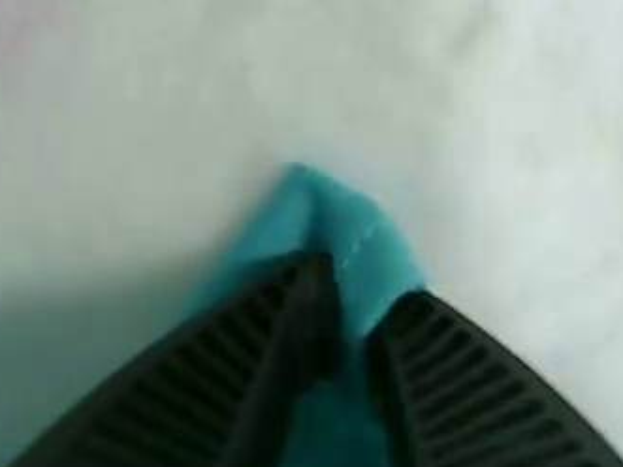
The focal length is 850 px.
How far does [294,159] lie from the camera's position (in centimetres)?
12.7

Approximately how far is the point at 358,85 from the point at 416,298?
0.032 m

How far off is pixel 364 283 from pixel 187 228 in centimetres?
2.9

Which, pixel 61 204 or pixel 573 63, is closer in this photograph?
pixel 573 63

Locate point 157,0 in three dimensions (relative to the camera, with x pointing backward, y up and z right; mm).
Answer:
(-126, 34, -23)

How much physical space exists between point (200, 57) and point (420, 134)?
1.36 inches

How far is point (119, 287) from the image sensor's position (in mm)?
137

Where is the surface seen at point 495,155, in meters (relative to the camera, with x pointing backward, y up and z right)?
(-0.120, 0.011, 0.027)

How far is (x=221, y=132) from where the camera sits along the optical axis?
12.8 cm

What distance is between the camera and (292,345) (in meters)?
0.118

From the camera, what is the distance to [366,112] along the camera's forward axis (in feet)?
0.403

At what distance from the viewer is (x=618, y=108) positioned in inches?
4.54

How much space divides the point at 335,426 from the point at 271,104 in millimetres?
49

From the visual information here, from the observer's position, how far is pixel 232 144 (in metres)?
0.128

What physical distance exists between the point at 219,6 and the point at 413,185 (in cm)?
3.9

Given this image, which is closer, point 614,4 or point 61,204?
point 614,4

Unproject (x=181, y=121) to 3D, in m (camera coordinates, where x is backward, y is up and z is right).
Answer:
(-0.129, 0.017, -0.019)

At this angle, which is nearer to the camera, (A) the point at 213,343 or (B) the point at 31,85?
(A) the point at 213,343

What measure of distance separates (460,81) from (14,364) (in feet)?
0.276

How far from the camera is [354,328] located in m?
0.124

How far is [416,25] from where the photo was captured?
11.8cm
